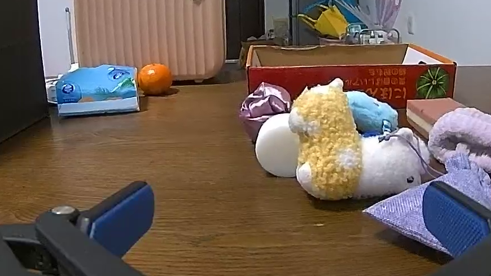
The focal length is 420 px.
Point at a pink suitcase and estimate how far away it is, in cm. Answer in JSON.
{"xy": [145, 13], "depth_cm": 76.9}
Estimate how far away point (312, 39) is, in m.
3.394
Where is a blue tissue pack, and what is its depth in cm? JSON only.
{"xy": [105, 89], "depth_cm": 60.6}
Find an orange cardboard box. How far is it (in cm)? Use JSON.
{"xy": [397, 74], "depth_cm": 62.4}
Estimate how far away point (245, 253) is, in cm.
29.1
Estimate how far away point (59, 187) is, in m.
0.380
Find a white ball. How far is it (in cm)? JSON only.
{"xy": [277, 143], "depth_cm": 41.4}
